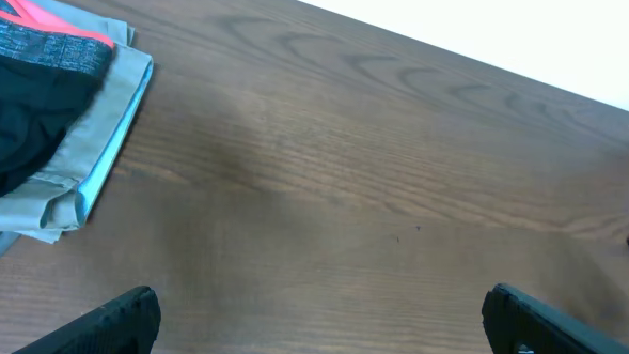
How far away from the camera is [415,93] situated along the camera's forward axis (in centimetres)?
57.2

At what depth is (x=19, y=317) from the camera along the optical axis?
11.16 inches

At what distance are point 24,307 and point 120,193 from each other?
119mm

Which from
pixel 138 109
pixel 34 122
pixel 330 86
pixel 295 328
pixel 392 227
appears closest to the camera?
pixel 34 122

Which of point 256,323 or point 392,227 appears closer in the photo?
point 256,323

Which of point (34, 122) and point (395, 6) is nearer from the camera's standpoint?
point (34, 122)

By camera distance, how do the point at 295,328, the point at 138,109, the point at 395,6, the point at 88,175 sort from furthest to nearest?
the point at 395,6
the point at 138,109
the point at 295,328
the point at 88,175

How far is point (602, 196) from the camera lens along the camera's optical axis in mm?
636

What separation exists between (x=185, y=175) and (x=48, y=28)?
0.584 ft

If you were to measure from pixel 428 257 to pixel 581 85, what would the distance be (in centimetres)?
62.0

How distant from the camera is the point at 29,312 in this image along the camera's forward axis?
0.287 meters

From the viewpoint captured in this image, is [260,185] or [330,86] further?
[330,86]

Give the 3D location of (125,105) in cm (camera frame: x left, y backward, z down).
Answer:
(19.3, -35.8, -7.3)

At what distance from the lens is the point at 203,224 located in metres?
0.366

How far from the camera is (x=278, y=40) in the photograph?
517 millimetres

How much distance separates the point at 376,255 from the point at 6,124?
37.4 cm

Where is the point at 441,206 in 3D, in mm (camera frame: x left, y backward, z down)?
(-180, -487, 42)

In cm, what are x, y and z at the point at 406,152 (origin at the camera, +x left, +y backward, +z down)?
(-13.5, -50.9, -3.6)

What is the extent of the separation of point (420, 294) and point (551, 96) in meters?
0.580

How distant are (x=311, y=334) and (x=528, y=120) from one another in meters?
0.579

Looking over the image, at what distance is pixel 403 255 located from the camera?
16.99 inches

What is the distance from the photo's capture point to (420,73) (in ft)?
1.966

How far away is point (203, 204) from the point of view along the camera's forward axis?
37.4 cm
